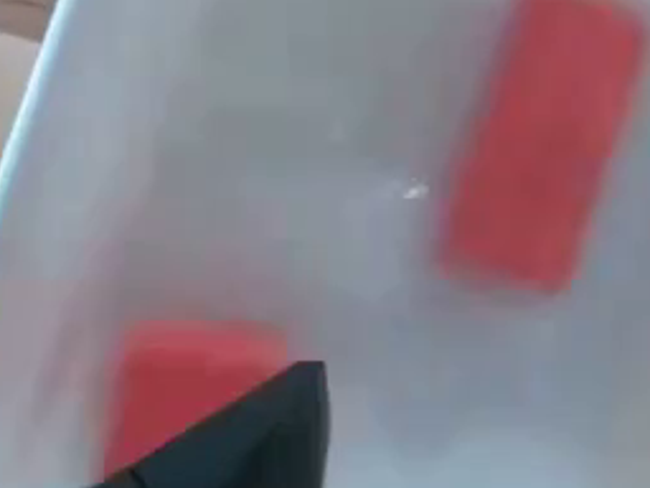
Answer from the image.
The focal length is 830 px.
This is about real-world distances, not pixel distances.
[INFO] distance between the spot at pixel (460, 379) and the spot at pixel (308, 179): 6.0 cm
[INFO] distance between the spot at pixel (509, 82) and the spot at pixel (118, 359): 10.7 cm
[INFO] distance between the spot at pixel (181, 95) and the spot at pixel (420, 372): 8.3 cm
